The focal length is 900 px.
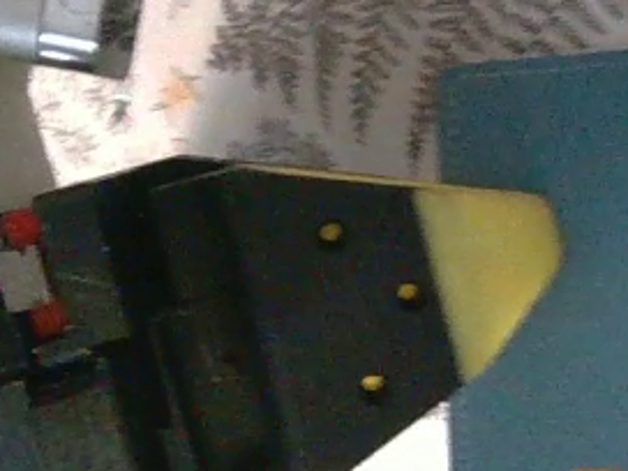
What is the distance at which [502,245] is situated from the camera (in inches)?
6.52

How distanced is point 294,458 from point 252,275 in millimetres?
33

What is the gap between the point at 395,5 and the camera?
0.21m

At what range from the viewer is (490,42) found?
19.3 centimetres

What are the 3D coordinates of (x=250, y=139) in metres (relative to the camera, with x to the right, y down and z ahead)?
(-0.018, -0.027, 0.256)

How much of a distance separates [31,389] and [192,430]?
0.03 meters

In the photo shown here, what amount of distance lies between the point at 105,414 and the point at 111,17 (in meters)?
0.07

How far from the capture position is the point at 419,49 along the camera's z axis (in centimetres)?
20.8

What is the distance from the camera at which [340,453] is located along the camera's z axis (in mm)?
159

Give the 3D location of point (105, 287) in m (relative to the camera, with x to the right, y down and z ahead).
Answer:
(-0.031, 0.008, 0.135)

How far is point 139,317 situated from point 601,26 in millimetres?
104

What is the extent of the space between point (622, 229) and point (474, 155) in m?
0.03

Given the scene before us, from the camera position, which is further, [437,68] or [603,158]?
[437,68]

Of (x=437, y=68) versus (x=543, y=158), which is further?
(x=437, y=68)

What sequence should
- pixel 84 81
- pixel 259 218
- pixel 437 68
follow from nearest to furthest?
pixel 259 218 → pixel 437 68 → pixel 84 81

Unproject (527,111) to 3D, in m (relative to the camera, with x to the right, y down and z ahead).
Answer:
(0.042, -0.024, 0.176)

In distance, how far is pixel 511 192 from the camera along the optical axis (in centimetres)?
17.1

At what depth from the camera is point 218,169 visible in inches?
6.37

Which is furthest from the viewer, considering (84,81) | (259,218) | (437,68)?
(84,81)

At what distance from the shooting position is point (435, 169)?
210mm

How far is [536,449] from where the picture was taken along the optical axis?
18.2 cm

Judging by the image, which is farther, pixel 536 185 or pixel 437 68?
pixel 437 68
